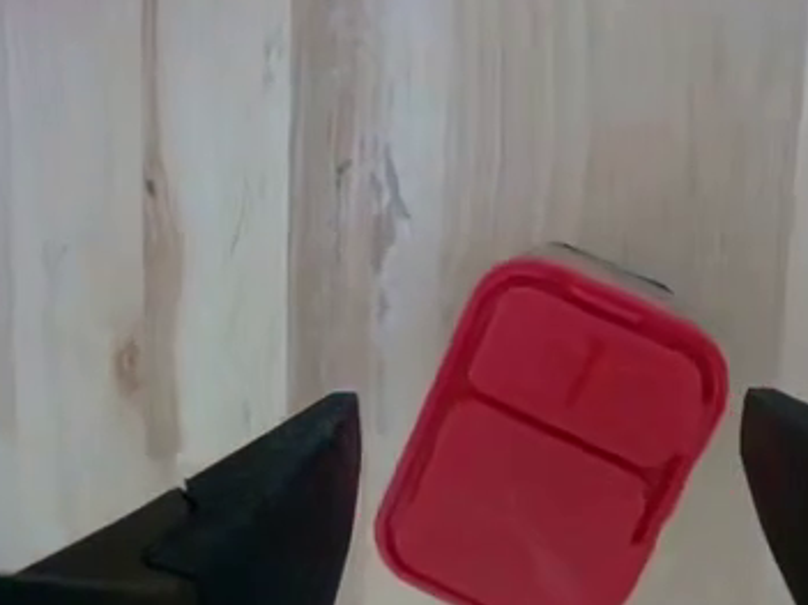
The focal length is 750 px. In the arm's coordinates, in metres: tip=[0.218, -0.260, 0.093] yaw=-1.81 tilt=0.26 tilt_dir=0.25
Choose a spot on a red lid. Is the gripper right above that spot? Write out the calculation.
Red lid: pixel (553, 449)
Spot straight below the gripper: (550, 388)
Offset right in the picture ≈ 0.000 m
Offset up in the picture ≈ -0.010 m
Picture right, in the arm's axes = (cos(yaw), sin(yaw)) = (cos(-1.81), sin(-1.81)) = (-0.237, -0.972)
Picture up, in the arm's axes = (-sin(yaw), cos(yaw)) = (0.972, -0.237)
Move = offset right × picture right + offset up × picture up = 0.000 × (-0.237, -0.972) + (-0.010) × (0.972, -0.237) = (-0.010, 0.002) m
Goal = tip + move = (0.218, -0.260) + (-0.010, 0.002) = (0.208, -0.258) m
Distance to move = √((-0.010)² + 0.002²) = 0.010 m
Lined up (within 0.02 m)? 0.010 < 0.02, so yes
